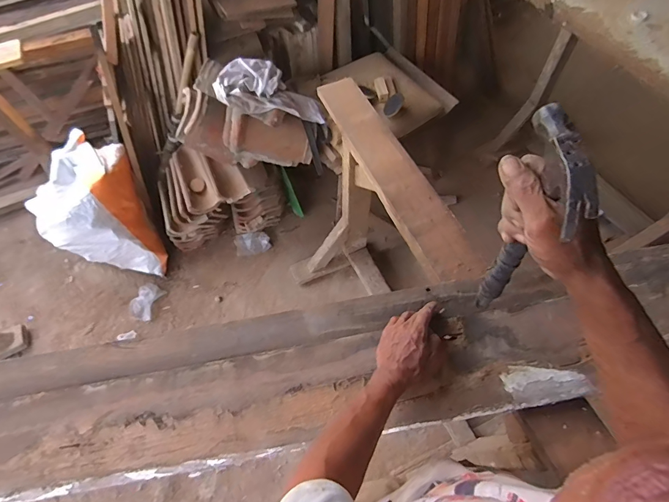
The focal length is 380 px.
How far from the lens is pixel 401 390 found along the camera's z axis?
0.585 m

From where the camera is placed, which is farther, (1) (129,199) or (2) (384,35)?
(2) (384,35)

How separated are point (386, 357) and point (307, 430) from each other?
17.9 cm

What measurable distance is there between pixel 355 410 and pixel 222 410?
25.7 cm

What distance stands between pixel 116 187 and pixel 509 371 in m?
1.458

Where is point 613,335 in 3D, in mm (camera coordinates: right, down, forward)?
(254, 77, 348)

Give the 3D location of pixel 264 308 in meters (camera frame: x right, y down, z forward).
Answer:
(-0.290, 0.239, 1.581)

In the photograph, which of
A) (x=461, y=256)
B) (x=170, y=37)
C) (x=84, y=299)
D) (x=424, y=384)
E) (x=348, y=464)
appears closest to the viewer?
(x=348, y=464)

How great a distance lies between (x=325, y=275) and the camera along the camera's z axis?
1.641m

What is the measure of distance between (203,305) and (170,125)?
2.529 ft

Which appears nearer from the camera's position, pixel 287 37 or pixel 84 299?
pixel 287 37

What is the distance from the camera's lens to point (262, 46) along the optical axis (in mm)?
1461

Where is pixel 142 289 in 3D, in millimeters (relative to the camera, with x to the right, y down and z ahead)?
(-807, 161, 1608)

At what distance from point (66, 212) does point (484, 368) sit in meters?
1.476

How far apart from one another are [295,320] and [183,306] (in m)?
1.069

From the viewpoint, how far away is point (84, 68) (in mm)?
1829

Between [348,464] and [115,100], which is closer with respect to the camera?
[348,464]

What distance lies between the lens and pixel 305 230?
1.802 meters

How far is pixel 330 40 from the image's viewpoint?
5.048 ft

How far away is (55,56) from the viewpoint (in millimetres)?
1756

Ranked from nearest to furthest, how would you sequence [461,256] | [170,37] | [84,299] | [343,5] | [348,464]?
[348,464] < [461,256] < [170,37] < [343,5] < [84,299]

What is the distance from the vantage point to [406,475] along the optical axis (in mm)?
1217

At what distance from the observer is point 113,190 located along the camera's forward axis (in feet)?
4.749
